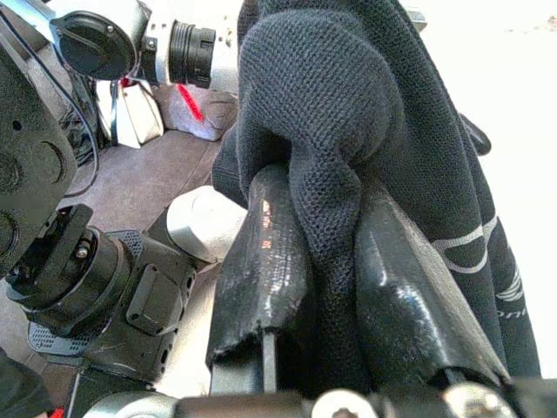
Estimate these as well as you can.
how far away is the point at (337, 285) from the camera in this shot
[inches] 2.4
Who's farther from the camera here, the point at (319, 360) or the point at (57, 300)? point at (57, 300)
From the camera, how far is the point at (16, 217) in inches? 6.5
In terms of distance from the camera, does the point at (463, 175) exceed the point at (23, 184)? No.
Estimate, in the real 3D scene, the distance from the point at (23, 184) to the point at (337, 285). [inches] 6.6
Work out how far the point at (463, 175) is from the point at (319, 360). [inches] 2.8
